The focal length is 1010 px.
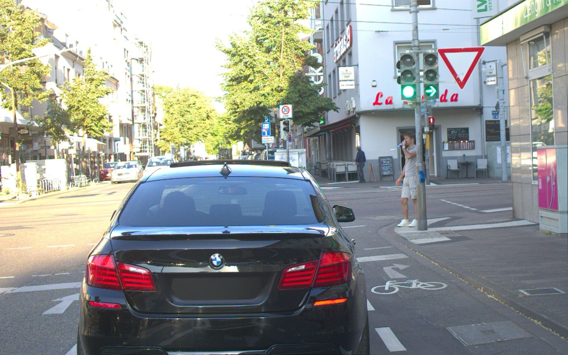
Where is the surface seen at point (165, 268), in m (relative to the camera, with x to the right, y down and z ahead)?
(-0.66, 0.53, 5.74)

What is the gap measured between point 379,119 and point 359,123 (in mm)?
4120

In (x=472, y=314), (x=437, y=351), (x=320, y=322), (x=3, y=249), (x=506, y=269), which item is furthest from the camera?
(x=3, y=249)

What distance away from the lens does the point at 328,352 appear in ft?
18.8

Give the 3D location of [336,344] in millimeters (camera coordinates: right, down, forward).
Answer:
(306, 953, 5694)

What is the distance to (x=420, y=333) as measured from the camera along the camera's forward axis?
848 cm

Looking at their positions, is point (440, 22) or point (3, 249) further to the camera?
point (440, 22)

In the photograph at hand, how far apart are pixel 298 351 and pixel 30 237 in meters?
13.9

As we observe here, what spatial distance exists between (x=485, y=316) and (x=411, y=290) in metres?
1.92

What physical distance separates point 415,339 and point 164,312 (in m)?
3.06

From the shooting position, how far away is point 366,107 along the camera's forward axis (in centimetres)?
4813

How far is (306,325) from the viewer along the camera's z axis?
571 centimetres

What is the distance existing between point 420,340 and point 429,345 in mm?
249

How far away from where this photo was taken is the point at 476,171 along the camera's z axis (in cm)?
4680

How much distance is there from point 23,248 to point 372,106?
3132 cm

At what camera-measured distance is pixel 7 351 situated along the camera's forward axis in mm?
8061

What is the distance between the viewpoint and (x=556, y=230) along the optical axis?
15699 millimetres

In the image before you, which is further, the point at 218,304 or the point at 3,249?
the point at 3,249

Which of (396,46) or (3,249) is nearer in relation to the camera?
(3,249)

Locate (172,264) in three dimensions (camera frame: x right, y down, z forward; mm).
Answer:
(-625, 514, 5795)

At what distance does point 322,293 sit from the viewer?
582cm

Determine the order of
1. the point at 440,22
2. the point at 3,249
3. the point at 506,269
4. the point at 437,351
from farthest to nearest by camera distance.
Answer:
the point at 440,22, the point at 3,249, the point at 506,269, the point at 437,351

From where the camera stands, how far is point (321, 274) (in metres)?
5.76
